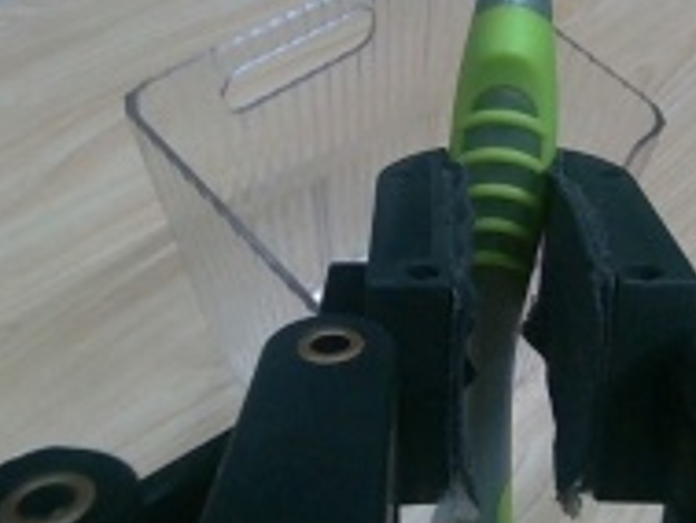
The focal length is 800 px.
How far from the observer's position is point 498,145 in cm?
10.2

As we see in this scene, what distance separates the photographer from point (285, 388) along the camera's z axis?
6.9 centimetres

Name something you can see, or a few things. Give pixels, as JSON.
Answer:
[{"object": "clear ribbed plastic container", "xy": [270, 149]}]

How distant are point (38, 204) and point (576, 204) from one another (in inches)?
11.00

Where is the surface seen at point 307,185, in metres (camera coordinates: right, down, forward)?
(-0.012, -0.025, 0.262)

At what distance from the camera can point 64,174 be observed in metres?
0.336

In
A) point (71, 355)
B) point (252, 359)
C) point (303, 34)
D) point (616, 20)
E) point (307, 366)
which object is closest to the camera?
point (307, 366)

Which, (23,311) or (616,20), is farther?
(616,20)

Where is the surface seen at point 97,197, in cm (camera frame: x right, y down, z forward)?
(-9.9, -2.6, 32.8)

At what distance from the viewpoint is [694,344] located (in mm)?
72

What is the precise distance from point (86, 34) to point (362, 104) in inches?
7.82

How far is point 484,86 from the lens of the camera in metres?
0.104

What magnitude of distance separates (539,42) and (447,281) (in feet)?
0.142

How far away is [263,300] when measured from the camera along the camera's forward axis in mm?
192

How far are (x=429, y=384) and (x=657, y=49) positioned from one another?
35.9cm

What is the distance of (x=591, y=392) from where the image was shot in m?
0.080

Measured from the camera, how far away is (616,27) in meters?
0.395

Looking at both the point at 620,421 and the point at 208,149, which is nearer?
the point at 620,421
